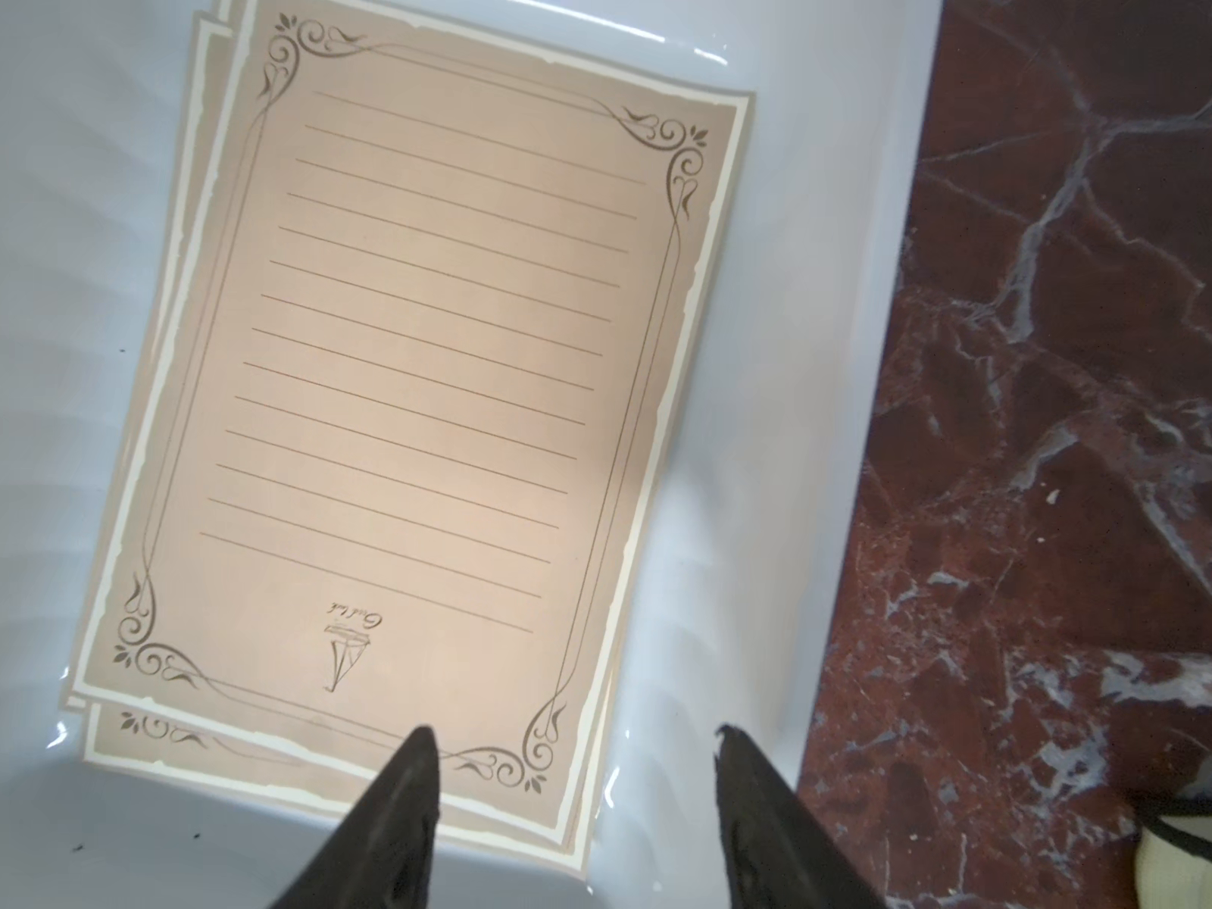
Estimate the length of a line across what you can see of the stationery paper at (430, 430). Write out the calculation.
Physical span: about 18.8 cm
Endpoints: (140, 367), (655, 480)
Span in the image = sqrt((655 - 140)^2 + (480 - 367)^2) = 527 px
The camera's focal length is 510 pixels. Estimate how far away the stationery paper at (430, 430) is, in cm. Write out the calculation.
Depth = focal length * physical span / span in the image = 510 * 18.8 / 527 = 18.2 cm
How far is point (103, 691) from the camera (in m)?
0.18
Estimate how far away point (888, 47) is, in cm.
12.2
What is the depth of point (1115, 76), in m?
0.19
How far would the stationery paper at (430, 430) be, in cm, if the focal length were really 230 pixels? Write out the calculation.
Depth = focal length * physical span / span in the image = 230 * 18.8 / 527 = 8.2 cm
